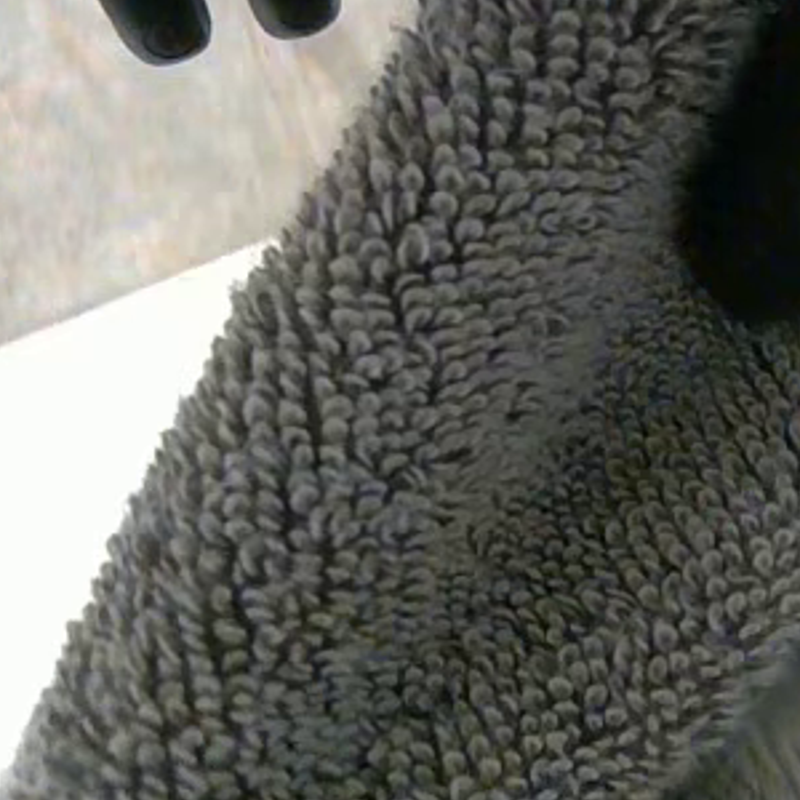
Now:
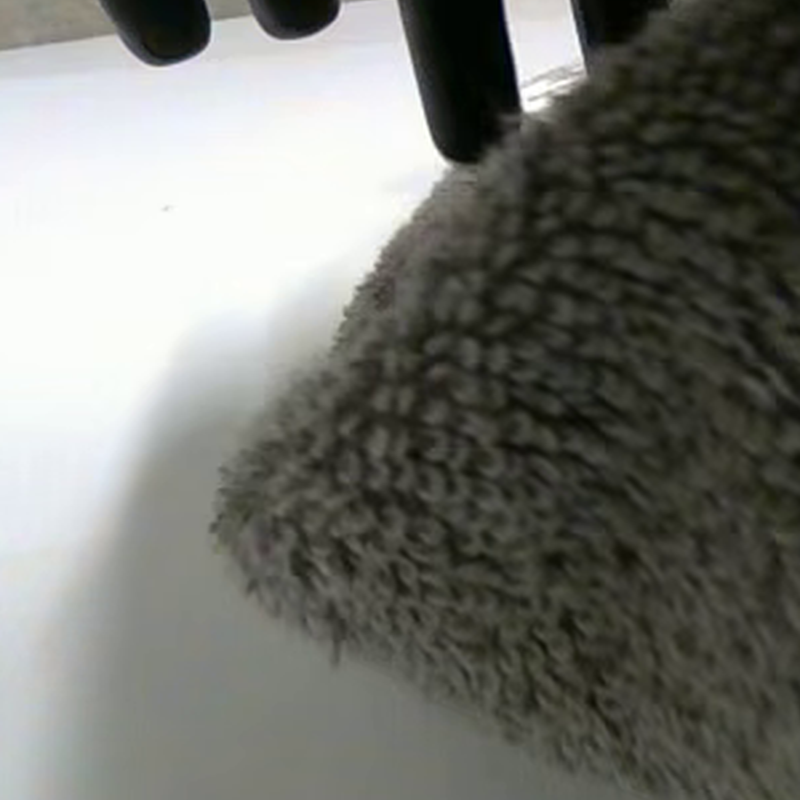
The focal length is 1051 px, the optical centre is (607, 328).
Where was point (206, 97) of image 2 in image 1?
out of view
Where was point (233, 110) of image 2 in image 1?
out of view
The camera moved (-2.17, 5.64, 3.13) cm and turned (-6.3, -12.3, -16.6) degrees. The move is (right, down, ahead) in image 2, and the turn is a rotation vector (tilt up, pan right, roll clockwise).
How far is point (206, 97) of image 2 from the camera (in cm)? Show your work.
Match in image 1: out of view, so can't triangulate
Depth ≈ 48.4 cm
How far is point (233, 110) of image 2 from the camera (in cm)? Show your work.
Match in image 1: out of view, so can't triangulate
Depth ≈ 47.1 cm
